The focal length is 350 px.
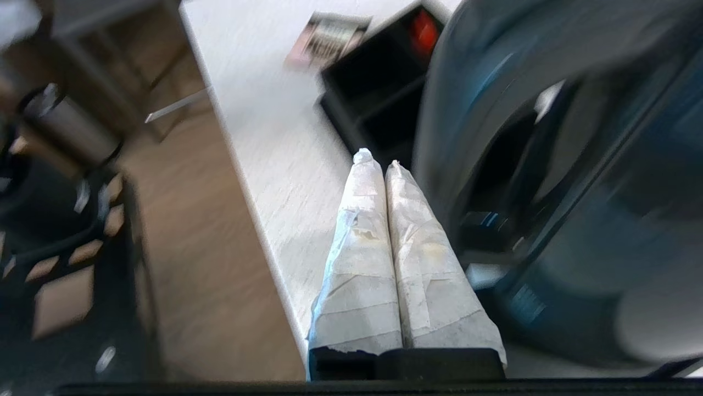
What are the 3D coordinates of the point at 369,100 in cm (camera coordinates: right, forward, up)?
(1.8, 39.5, 10.9)

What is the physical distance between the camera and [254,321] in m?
1.08

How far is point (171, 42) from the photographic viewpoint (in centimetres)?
182.8

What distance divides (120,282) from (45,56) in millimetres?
2057

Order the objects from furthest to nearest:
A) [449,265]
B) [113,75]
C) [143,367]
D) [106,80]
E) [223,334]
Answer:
[113,75]
[106,80]
[223,334]
[143,367]
[449,265]

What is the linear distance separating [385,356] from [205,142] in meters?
1.56

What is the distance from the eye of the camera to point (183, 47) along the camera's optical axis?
1.79 m

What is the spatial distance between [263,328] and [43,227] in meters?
0.81

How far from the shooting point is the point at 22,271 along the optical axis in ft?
1.20

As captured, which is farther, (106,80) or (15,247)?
(106,80)

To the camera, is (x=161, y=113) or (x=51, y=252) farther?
(x=161, y=113)

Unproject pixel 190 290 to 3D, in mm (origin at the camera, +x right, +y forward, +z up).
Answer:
(-543, 1168, -306)

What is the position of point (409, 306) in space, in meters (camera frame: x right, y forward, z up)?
(0.013, 0.081, -0.025)

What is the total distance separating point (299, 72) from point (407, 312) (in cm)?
40.5

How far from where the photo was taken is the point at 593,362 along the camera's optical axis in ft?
0.74

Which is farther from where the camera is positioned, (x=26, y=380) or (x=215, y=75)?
(x=215, y=75)

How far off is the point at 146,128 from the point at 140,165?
0.504 feet

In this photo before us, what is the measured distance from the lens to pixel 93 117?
1474 millimetres

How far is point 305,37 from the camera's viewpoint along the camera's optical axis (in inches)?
18.40

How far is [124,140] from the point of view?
1.56 meters

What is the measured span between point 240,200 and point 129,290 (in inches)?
38.94

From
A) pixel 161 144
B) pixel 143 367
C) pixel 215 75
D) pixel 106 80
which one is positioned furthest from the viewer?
pixel 161 144

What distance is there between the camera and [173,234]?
1.28 meters
